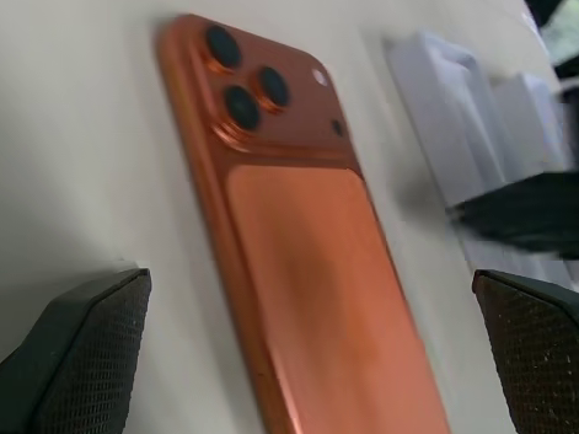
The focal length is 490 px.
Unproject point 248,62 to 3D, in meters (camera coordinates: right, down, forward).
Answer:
(-0.012, -0.047, 0.149)

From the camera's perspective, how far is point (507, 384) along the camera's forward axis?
90 mm

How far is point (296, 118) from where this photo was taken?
0.524 ft

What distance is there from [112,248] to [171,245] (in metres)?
0.02

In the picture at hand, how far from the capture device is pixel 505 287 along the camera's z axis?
0.09m

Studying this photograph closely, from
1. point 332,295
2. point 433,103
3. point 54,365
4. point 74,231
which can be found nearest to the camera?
point 54,365

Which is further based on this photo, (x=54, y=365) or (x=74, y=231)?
(x=74, y=231)

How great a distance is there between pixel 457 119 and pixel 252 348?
19.3cm

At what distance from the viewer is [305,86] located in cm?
17.2

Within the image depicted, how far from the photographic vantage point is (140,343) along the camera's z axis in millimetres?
102

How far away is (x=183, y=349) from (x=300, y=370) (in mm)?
30

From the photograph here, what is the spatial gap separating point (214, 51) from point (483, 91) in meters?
0.27

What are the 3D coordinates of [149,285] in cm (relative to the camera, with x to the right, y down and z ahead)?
(-3.1, 1.5, 10.5)

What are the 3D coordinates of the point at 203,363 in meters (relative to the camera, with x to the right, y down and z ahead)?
(-0.020, 0.035, 0.113)

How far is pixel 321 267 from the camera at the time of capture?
0.14m

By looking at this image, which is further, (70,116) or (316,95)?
(316,95)

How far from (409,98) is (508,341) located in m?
0.20

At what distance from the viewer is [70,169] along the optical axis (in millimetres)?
105

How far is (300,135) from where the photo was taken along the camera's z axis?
15.8 centimetres

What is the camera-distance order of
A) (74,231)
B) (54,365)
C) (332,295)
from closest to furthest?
(54,365) → (74,231) → (332,295)

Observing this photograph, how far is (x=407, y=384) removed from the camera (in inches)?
6.10

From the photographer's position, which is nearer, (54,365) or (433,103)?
(54,365)

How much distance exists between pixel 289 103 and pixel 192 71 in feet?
0.12
